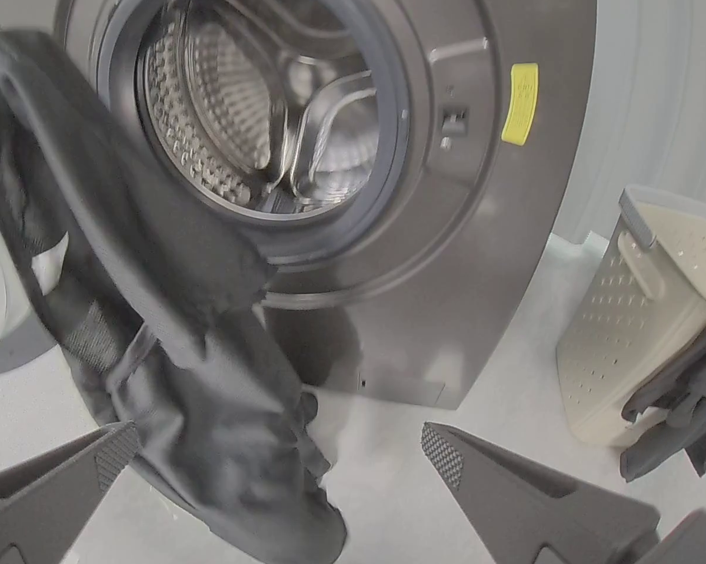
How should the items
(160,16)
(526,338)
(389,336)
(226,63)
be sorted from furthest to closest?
(526,338), (226,63), (389,336), (160,16)

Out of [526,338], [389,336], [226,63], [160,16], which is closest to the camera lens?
[160,16]

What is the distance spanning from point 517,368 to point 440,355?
308 mm

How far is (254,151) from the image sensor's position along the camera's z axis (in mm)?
567

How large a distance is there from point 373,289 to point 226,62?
49.0 centimetres

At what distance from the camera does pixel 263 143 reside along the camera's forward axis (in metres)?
0.554

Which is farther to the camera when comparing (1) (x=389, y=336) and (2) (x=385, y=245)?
(1) (x=389, y=336)

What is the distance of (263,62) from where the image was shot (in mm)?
436

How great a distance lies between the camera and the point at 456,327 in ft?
1.185

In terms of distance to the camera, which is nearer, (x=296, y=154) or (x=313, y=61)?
(x=313, y=61)

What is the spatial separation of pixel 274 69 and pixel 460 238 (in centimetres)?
42.1

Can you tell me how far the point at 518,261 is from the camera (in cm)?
28.5

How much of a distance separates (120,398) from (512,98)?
342 mm

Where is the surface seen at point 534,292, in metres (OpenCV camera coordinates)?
(0.467, 0.028, 0.759)

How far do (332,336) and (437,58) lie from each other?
13.26 inches

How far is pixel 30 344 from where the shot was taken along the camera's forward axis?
0.911ft

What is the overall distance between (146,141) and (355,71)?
34.1 cm

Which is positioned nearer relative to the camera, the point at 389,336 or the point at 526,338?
the point at 389,336

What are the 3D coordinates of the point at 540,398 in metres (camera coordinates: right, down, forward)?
(0.370, 0.220, 0.552)

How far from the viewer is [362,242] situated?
0.307m

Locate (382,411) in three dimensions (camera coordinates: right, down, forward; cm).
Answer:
(5.9, 23.0, 53.6)

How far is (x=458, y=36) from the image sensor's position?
0.174m

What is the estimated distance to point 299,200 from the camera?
2.087ft
